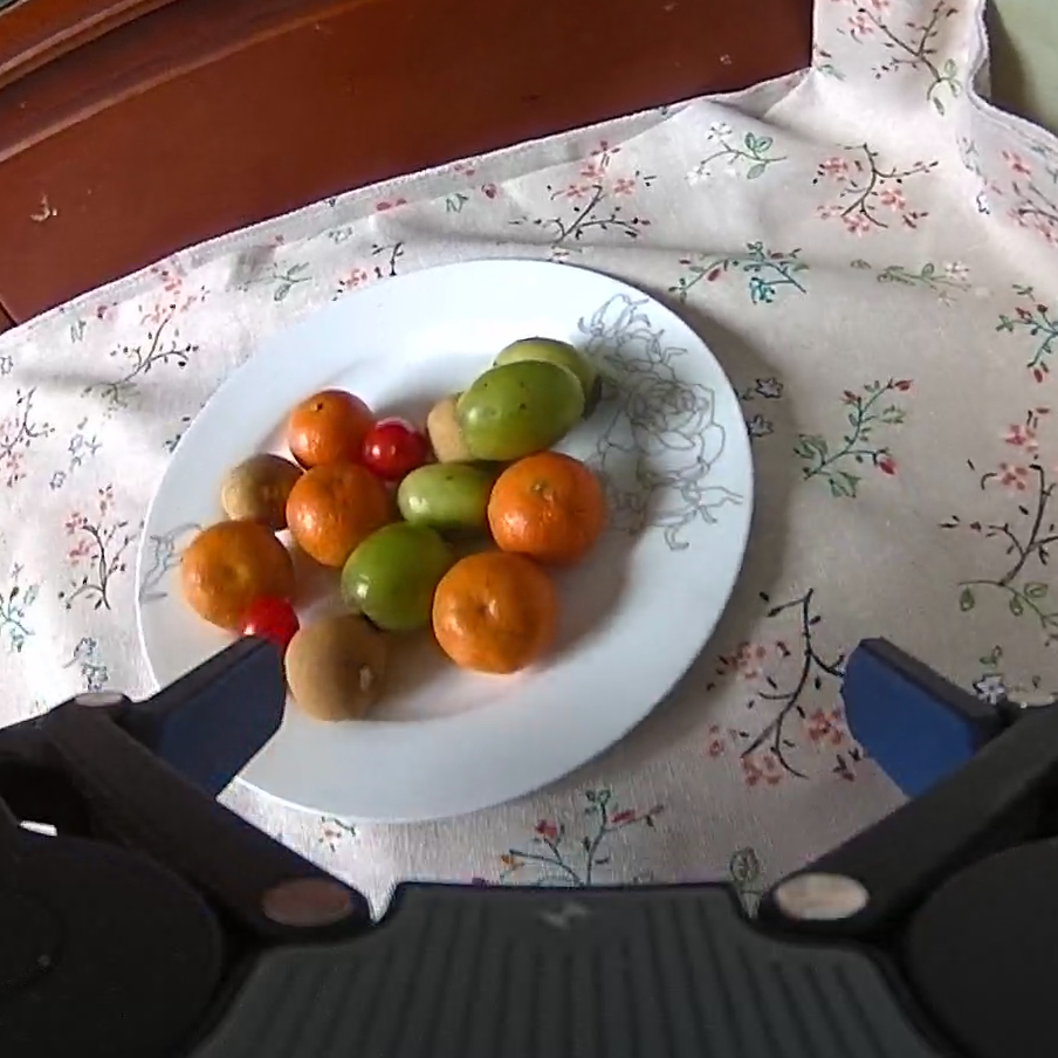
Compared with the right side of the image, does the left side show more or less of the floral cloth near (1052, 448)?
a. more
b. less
b. less
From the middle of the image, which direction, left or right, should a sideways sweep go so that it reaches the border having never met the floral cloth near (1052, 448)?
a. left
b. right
a. left
